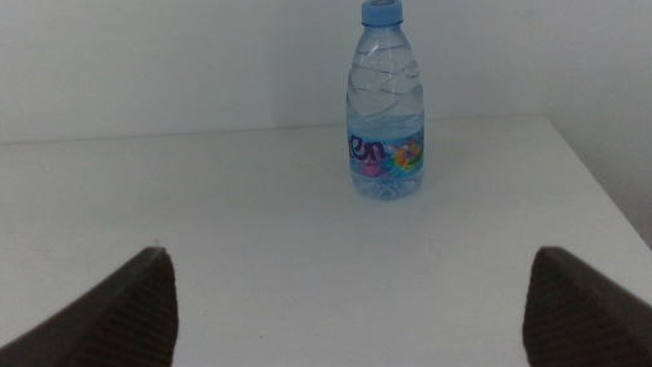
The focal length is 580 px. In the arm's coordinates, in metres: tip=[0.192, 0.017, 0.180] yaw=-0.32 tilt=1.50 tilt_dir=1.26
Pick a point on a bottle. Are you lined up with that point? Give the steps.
Bottle: at (385, 92)
Where the gripper would land if lowered straight down: below the picture
Gap right in the picture: about 0.039 m
Gap up in the picture: about 0.341 m
Picture right, in the arm's axes = (cos(yaw), sin(yaw)) = (cos(-0.32), sin(-0.32)) = (0.949, -0.315)
Picture up, in the arm's axes = (-sin(yaw), cos(yaw)) = (0.315, 0.949)
Move = gap right * picture right + gap up * picture up = 0.039 * (0.949, -0.315) + 0.341 * (0.315, 0.949) = (0.144, 0.311) m
Goal = tip + move = (0.192, 0.017) + (0.144, 0.311) = (0.336, 0.328) m
Distance to move = sqrt(0.144^2 + 0.311^2) = 0.343 m
Lined up (within 0.02 m)? 0.343 >= 0.02, so no
